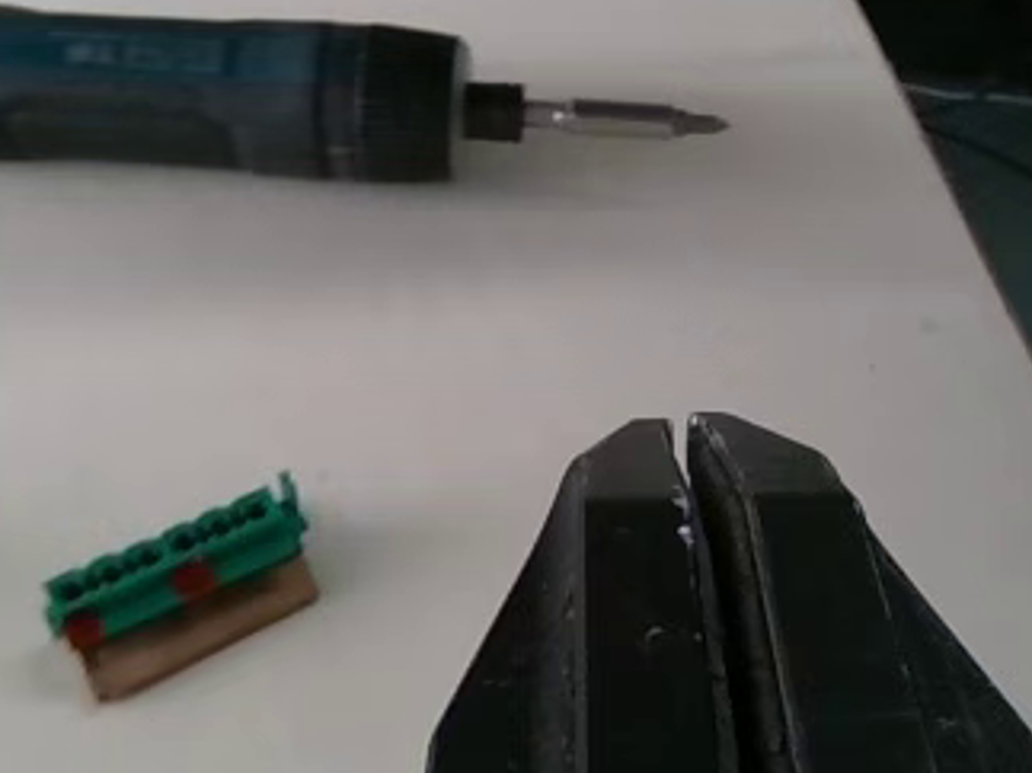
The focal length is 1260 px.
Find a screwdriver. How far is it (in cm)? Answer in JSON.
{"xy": [298, 100], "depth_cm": 30.1}
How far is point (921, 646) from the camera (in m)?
0.07
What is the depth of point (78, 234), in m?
0.30
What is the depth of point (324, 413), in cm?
27.1
